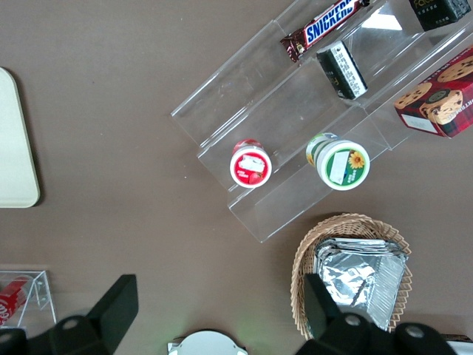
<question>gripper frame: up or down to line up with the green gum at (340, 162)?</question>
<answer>Up</answer>
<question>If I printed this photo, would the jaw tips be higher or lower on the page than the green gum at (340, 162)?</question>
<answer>Lower</answer>
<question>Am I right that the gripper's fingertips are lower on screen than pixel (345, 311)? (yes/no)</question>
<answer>No</answer>
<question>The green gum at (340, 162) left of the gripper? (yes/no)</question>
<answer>No</answer>
